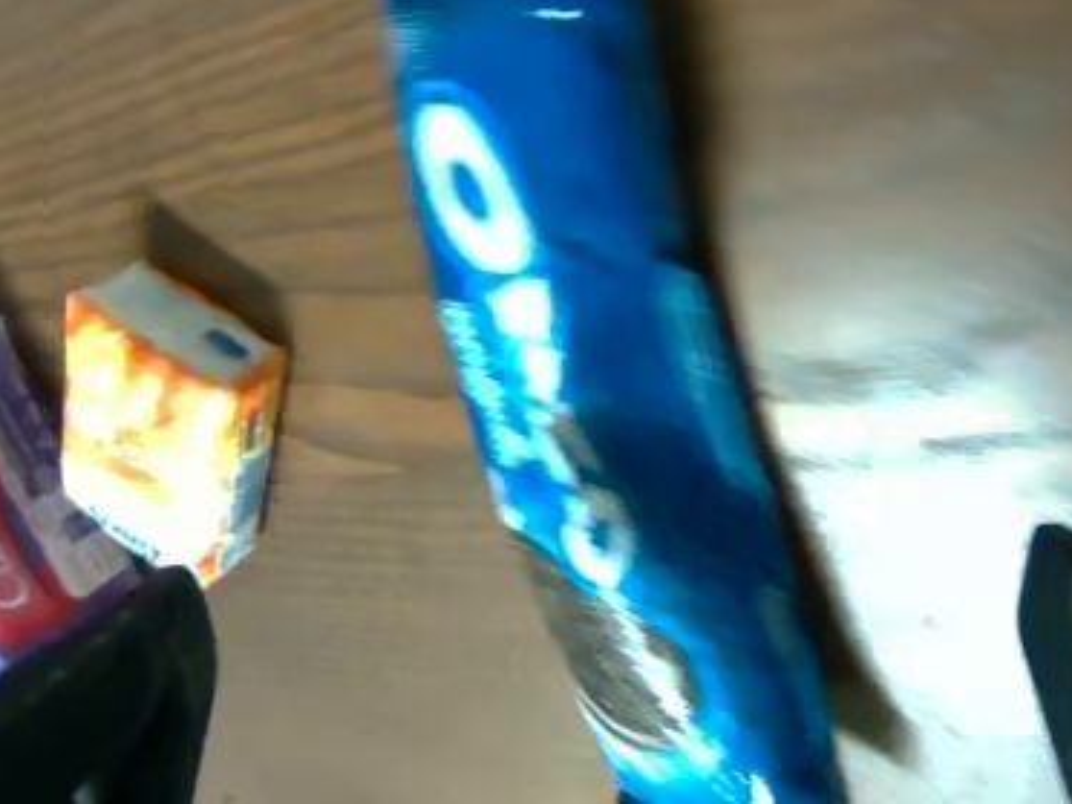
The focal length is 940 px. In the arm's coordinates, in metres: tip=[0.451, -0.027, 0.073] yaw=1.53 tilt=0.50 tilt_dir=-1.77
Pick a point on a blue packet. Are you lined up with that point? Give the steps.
Blue packet: at (606, 399)
Where the gripper would land: (818, 338)
Gap right in the image ≈ -0.028 m
Gap up in the image ≈ -0.006 m
Image right, in the arm's axes = (cos(yaw), sin(yaw)) = (cos(1.53), sin(1.53)) = (0.041, 0.999)
Image up, in the arm's axes = (-sin(yaw), cos(yaw)) = (-0.999, 0.041)
Move = gap right × image right + gap up × image up = -0.028 × (0.041, 0.999) + (-0.006) × (-0.999, 0.041) = (0.005, -0.028) m
New position = tip + move = (0.451, -0.027) + (0.005, -0.028) = (0.456, -0.055) m
Length of the move = √(0.005² + (-0.028)²) = 0.028 m
Lined up (within 0.02 m)? 0.028 ≥ 0.02, so no
